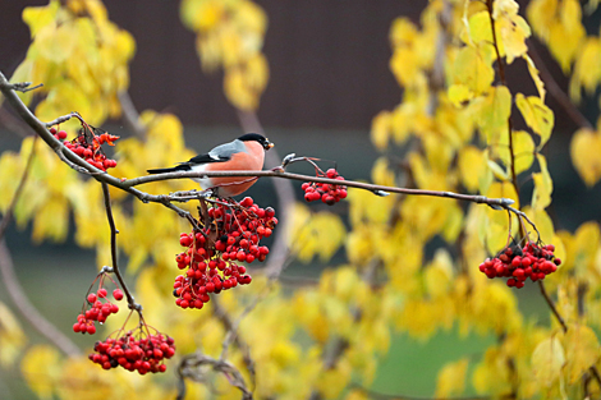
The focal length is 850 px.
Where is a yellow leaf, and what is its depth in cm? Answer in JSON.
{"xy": [541, 185], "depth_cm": 107.4}
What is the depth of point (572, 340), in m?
1.052
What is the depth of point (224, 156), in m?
0.994
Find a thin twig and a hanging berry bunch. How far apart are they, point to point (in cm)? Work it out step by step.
Thin twig: pixel (114, 252), depth ~ 86.9 cm
Hanging berry bunch: pixel (221, 249), depth ~ 87.5 cm
Difference in the image plane ~ 10.9 cm
Depth difference = 87.5 - 86.9 = 0.6 cm
Straight-line distance = sqrt(difference in the image plane**2 + depth difference**2) = sqrt(10.9**2 + 0.6**2) = 10.9 cm
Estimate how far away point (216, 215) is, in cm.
89.6
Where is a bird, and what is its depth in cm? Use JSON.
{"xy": [226, 161], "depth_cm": 98.9}
